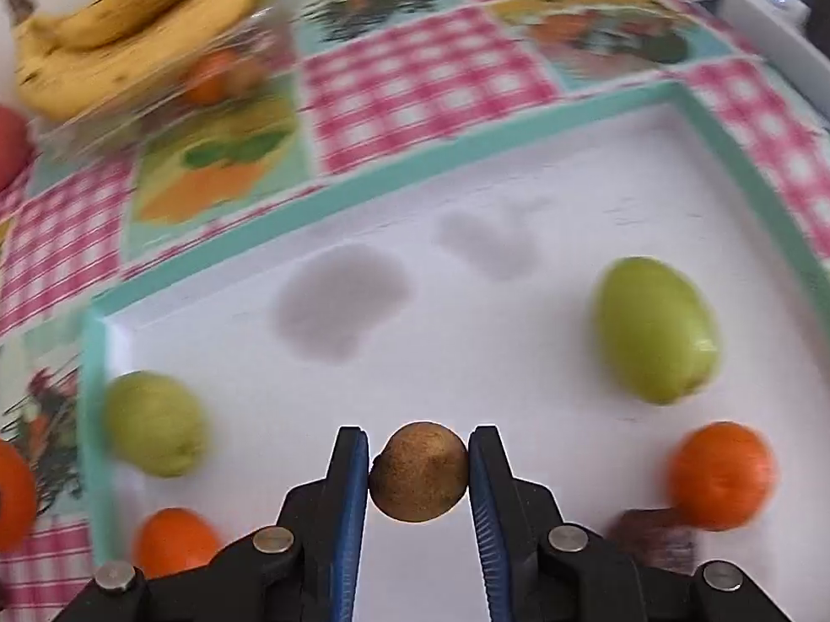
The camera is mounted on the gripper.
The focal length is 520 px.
[request] Sweeping the gripper from the image's left edge toward its right edge, which object does it meet first, the small brown fruit near <421, 474> or the dark wrinkled fruit near <655, 538>?
[reply] the small brown fruit
[request] From the camera's view, which way should the small brown fruit near <421, 474> not be slid if it is meant to get closer to the dark wrinkled fruit near <655, 538> sideways: left or right?
[reply] left
